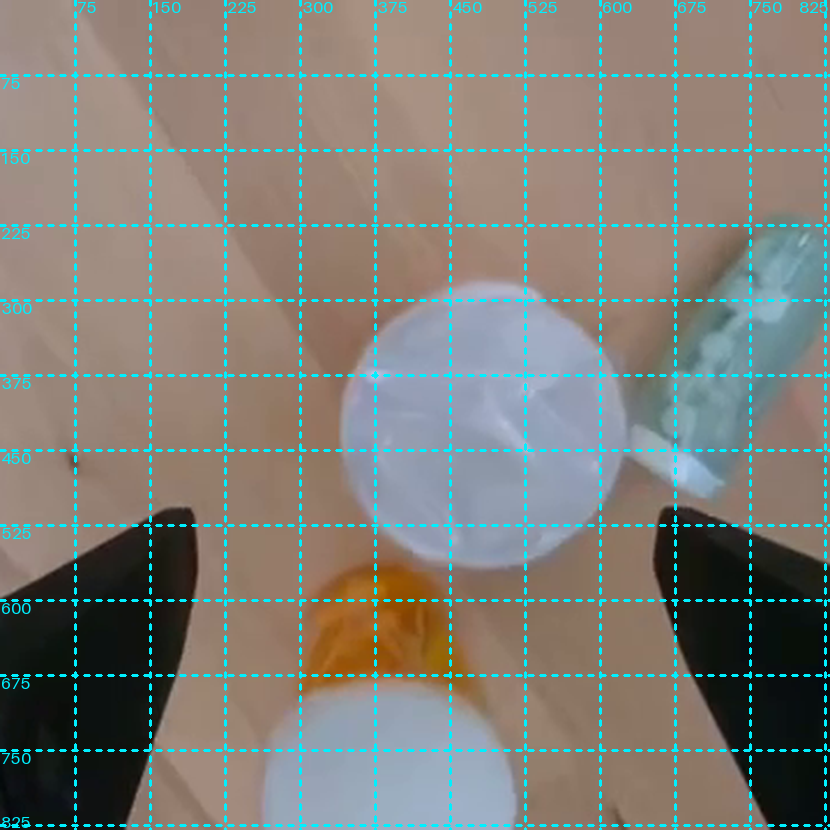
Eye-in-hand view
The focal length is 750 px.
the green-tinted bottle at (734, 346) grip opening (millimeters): 25
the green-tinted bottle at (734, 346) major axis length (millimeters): 67
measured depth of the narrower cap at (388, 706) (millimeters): 129
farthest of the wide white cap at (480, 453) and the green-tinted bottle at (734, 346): green-tinted bottle
